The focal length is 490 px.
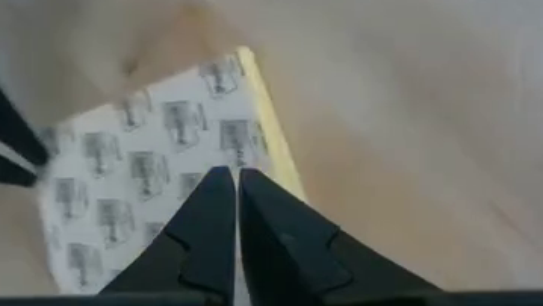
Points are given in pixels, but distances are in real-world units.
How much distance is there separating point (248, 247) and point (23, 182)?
0.09 meters

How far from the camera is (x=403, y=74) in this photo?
0.420 ft

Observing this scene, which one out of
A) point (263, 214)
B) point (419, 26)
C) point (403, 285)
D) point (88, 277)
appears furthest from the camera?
point (88, 277)

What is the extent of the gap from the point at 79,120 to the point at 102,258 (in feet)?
0.14

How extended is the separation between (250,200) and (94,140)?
0.08 metres

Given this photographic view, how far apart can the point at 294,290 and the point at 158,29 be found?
0.319ft

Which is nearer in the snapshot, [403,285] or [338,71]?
[403,285]

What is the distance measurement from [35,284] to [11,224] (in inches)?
0.86

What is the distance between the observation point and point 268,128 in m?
0.14

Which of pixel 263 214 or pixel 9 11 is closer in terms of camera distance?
pixel 263 214

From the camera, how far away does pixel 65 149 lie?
0.15 meters

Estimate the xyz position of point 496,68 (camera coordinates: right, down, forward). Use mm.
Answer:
(52, -20, 123)

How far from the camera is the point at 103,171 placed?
5.93 inches

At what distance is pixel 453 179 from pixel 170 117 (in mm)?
76

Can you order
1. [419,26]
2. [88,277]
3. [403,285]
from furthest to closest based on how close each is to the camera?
[88,277] → [419,26] → [403,285]

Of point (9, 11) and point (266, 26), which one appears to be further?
point (9, 11)

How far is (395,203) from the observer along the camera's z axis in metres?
0.13

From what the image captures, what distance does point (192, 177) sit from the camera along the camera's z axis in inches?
5.62

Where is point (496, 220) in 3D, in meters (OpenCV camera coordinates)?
(0.052, 0.015, 0.126)

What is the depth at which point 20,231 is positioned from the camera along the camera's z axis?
0.16 m

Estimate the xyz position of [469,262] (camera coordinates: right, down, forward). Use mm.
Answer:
(47, 26, 128)

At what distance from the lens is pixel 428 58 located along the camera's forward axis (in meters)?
0.13

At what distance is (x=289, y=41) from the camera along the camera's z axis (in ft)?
0.44
